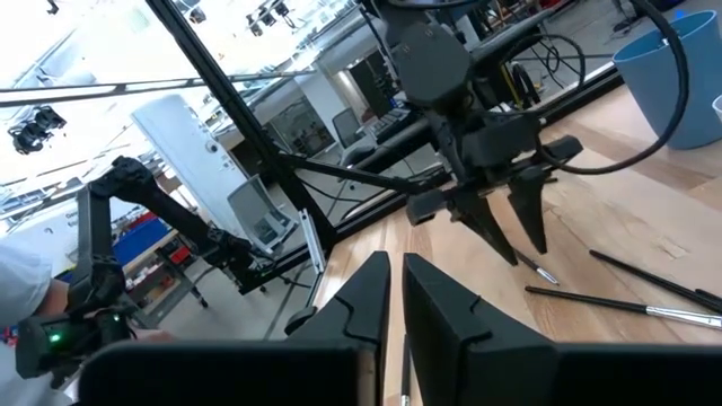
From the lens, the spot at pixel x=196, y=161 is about 357 centimetres away.
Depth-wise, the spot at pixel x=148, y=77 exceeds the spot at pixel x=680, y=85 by 334 centimetres.
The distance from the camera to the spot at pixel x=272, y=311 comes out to 309 centimetres.
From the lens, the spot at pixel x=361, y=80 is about 479 centimetres away.
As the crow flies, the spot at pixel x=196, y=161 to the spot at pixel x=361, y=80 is 235 centimetres.
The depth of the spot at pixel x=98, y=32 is 349 centimetres.
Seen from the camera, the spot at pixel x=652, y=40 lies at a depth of 41 centimetres.
